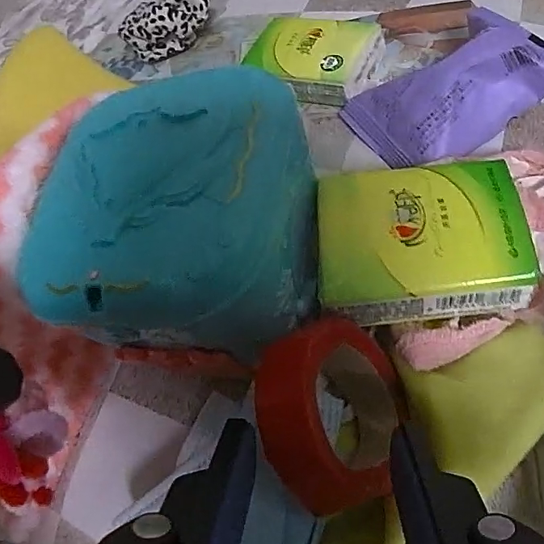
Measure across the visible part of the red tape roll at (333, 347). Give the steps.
Real span ≈ 4.9 cm
Edge pixels: (300, 328), (362, 502)
Span in pixels = √((362 - 300)² + (502 - 328)²) = 185 px
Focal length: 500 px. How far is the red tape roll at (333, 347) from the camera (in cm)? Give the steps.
Distance = focal length × real span / span in pixels = 500 × 4.9 / 185 = 13.2 cm
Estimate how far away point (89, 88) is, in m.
0.193
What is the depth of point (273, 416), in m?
0.119
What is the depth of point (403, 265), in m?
0.139
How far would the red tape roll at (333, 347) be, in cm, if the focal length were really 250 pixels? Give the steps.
Distance = focal length × real span / span in pixels = 250 × 4.9 / 185 = 6.6 cm
